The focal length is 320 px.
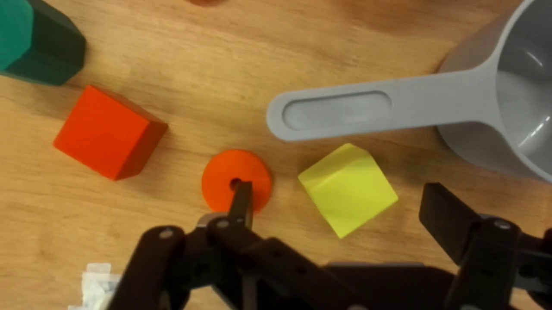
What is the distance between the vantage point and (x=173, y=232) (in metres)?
0.108

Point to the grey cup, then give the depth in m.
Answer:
(472,147), 0.148 m

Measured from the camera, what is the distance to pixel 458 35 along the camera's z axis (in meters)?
0.177

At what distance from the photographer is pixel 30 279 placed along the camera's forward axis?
170 mm

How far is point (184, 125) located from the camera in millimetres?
171

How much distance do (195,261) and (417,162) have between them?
0.131m

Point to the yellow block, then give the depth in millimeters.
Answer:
(354,192), 148 millimeters

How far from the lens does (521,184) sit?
18.2 centimetres

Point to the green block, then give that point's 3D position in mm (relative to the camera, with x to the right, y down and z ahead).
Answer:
[53, 50], at (-101, -48, 143)

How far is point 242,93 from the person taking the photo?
0.172 metres

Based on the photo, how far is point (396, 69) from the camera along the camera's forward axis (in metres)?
0.176

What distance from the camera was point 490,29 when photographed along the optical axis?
132mm

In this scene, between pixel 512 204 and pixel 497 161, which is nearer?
pixel 497 161

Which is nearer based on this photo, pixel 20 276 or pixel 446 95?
pixel 446 95

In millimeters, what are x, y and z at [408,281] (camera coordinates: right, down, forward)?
(37, 35, 89)

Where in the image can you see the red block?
[103,133]

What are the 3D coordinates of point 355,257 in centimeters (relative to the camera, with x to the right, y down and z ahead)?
(4.4, 5.7, 17.9)

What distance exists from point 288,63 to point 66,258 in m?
0.160

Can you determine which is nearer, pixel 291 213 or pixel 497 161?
pixel 497 161

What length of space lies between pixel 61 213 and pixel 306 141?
0.450 ft

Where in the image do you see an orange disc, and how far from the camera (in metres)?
(220, 177), 0.162 metres

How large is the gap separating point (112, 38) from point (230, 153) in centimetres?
8.8
